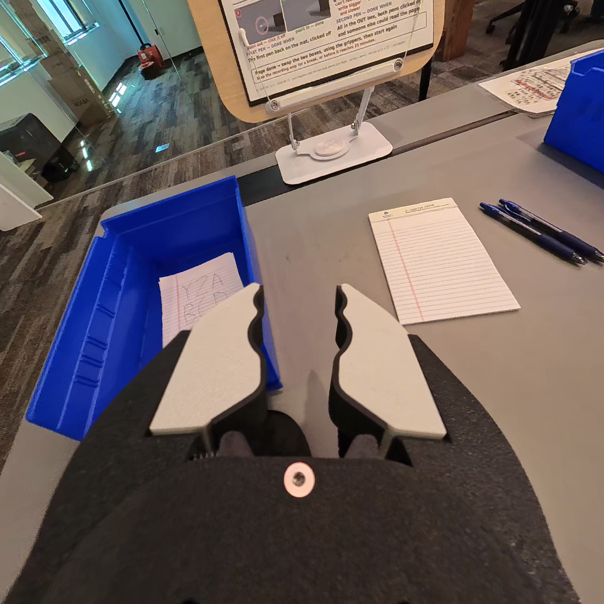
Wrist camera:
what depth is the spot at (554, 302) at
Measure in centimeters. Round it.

Roughly 27 centimeters

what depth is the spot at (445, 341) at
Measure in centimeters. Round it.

Roughly 28 centimeters

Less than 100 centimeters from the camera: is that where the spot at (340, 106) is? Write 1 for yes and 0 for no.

0

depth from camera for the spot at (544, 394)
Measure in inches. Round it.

Roughly 9 inches

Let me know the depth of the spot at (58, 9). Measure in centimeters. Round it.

Roughly 419 centimeters

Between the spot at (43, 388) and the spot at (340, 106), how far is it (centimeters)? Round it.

Roughly 288 centimeters

